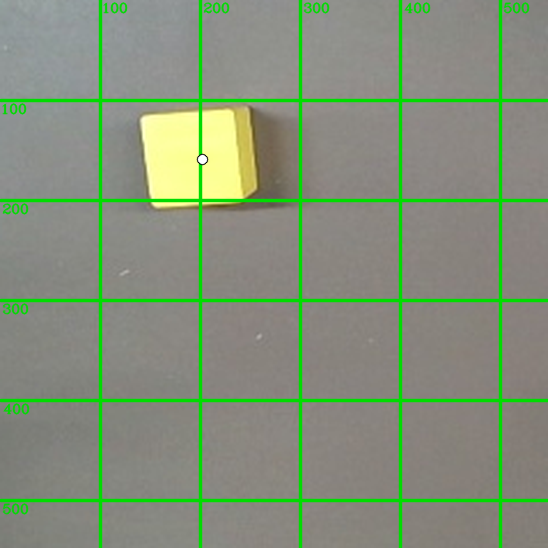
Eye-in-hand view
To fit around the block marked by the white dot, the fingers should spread 5 cm.
